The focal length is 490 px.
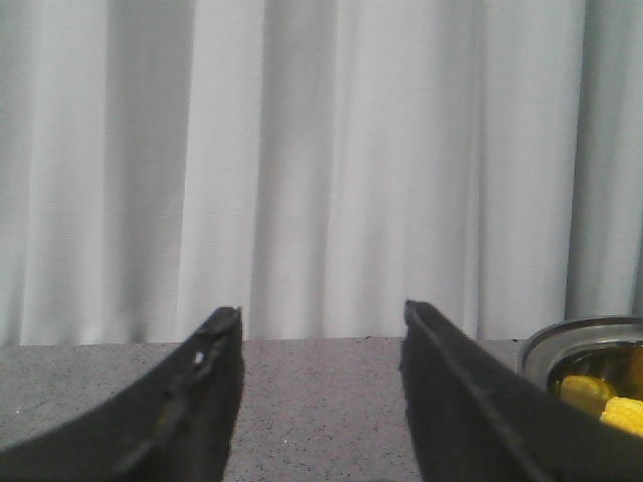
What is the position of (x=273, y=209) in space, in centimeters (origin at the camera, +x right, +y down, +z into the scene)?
(-6.0, -1.5, 61.4)

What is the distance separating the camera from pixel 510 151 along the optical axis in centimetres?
61.7

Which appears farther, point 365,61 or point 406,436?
point 365,61

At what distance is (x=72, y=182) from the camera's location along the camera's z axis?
579 millimetres

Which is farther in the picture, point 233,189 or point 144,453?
point 233,189

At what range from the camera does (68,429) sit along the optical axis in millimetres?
67

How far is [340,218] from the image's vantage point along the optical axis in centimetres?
62.7

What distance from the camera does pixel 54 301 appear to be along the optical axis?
2.009 feet

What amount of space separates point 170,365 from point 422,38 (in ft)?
1.823

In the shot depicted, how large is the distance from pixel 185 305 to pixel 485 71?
0.469 meters

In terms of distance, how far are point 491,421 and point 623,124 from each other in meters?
0.677

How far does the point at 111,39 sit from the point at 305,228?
307 millimetres

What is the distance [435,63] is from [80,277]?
49.6 cm

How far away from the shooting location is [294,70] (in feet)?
1.931

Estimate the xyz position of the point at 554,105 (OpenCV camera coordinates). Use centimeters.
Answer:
(27.7, -13.7, 59.6)

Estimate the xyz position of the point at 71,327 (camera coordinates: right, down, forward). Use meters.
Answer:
(-0.312, 0.133, 0.623)

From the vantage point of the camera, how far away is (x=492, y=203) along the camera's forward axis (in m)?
0.634

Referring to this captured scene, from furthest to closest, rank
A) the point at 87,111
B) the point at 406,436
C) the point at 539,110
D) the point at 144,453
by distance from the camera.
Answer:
the point at 539,110
the point at 87,111
the point at 406,436
the point at 144,453

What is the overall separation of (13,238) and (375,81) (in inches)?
18.99

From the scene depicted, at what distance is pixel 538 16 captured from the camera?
58.4 centimetres

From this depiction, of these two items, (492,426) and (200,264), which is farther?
(200,264)

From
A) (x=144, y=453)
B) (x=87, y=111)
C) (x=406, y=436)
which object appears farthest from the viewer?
(x=87, y=111)

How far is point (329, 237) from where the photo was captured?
25.12 inches
